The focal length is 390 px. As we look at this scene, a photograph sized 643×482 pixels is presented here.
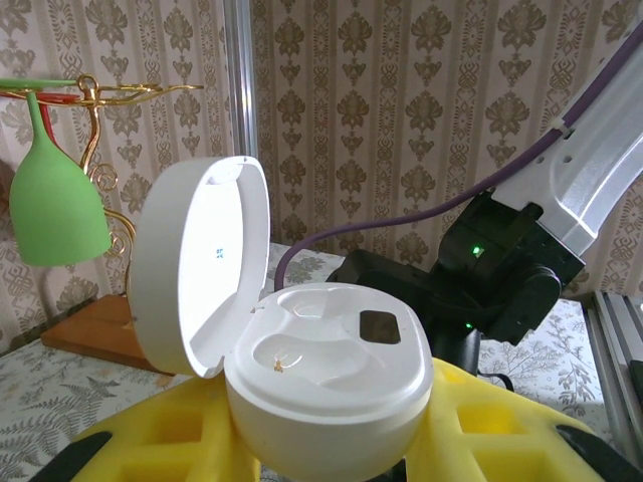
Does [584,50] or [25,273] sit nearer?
[25,273]

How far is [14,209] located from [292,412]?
418 mm

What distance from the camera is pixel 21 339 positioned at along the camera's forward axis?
1.795 ft

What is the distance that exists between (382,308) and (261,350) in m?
0.031

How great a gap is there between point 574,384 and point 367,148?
0.526 m

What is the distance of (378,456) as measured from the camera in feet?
0.209

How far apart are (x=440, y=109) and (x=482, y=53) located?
109 mm

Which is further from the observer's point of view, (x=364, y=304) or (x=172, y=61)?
(x=172, y=61)

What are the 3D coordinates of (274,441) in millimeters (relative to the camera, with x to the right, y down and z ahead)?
(-8, 32, 62)

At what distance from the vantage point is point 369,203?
82.2 centimetres

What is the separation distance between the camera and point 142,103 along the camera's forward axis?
663 millimetres

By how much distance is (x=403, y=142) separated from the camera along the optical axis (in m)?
0.749

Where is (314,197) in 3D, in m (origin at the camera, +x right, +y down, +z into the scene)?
(-0.022, -0.099, 0.877)

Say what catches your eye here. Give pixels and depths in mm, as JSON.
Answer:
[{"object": "white charging case", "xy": [332, 392], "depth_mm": 63}]

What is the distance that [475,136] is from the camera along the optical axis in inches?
27.10

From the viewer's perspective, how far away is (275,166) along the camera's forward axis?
2.943ft

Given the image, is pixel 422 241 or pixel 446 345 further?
pixel 422 241

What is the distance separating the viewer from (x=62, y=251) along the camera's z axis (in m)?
0.373
